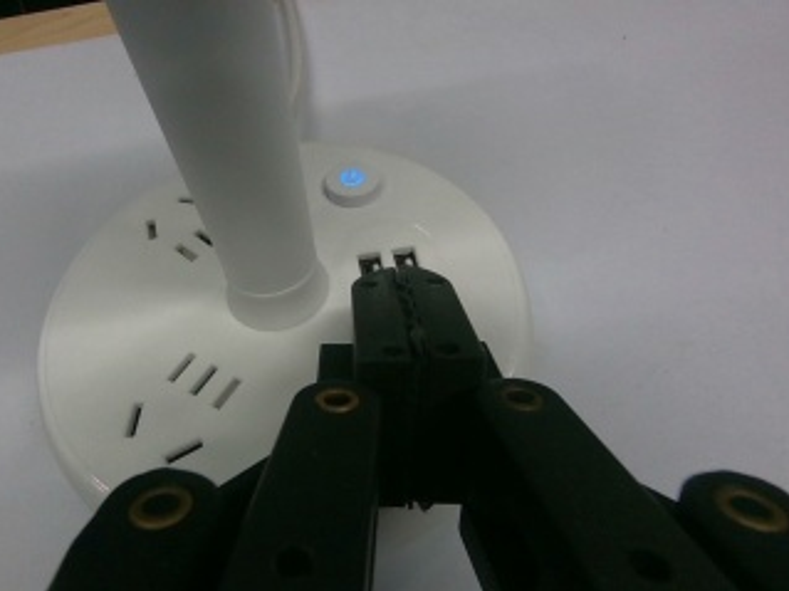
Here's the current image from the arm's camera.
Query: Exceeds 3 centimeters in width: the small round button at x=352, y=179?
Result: Nope
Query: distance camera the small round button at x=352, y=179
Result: The depth is 14.7 centimeters.
